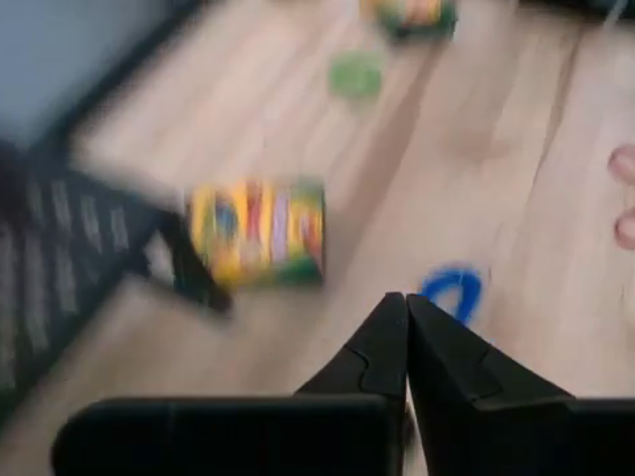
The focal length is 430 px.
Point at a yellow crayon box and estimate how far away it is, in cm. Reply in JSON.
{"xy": [255, 220], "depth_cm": 31.0}
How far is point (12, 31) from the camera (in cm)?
44.1
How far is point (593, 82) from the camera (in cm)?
42.4
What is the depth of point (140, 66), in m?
0.415
